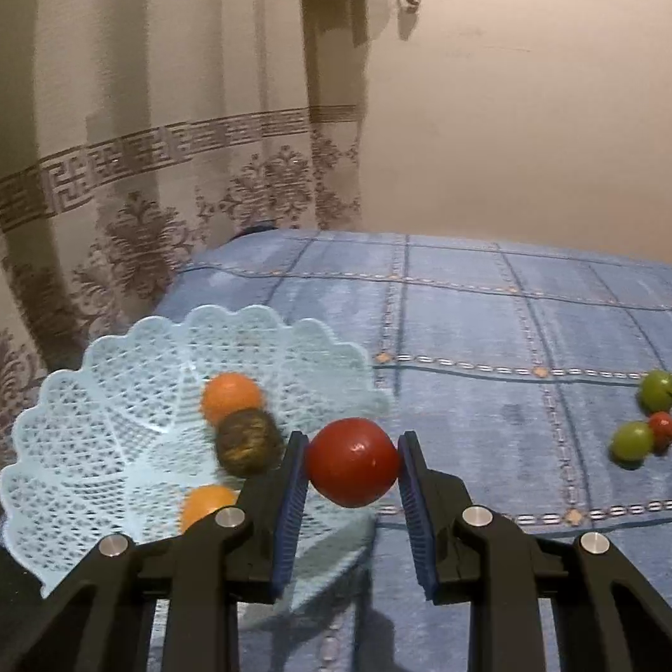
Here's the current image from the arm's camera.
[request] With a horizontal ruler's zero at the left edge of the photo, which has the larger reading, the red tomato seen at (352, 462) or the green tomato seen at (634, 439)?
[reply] the green tomato
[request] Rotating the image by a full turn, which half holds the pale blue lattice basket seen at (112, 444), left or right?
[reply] left
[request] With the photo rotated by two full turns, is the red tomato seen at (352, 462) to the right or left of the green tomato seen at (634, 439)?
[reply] left
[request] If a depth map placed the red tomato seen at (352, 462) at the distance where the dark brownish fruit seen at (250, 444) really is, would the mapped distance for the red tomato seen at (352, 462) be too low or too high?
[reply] too high
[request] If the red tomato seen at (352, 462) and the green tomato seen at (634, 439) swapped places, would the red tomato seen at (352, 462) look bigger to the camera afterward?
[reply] no
